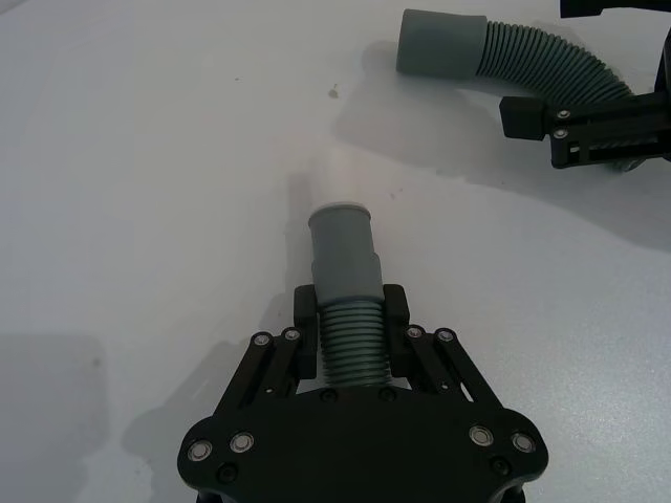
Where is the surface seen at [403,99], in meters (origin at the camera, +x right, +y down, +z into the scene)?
(0.033, -0.074, 0.198)

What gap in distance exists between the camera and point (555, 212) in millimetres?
187

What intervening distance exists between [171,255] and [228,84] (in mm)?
84

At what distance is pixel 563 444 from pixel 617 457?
2.2 cm

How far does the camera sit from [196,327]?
14.4cm

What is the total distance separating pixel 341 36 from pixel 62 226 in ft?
0.504

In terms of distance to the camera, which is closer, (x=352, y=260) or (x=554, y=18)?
(x=352, y=260)

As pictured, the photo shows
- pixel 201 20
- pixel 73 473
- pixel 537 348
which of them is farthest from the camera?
pixel 201 20

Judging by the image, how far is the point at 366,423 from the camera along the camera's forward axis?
0.102 metres

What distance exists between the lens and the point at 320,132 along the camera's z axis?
18.3 centimetres

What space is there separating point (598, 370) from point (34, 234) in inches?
8.63

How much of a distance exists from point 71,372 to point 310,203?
4.07 inches

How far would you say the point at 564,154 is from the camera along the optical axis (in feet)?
0.519

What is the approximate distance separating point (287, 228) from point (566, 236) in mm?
124

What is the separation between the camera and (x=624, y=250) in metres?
0.185

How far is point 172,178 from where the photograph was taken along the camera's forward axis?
0.163m

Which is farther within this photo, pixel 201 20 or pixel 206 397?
pixel 201 20

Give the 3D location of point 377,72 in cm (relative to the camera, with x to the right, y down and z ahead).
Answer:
(2.1, -8.8, 20.2)

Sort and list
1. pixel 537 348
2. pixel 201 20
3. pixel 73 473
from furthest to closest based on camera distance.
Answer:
pixel 201 20 > pixel 537 348 > pixel 73 473

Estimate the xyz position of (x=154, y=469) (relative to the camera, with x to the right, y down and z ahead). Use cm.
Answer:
(-5.7, 6.8, 12.9)

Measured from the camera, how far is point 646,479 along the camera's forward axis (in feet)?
0.474

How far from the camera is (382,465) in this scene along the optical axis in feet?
0.303

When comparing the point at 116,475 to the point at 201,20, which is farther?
the point at 201,20
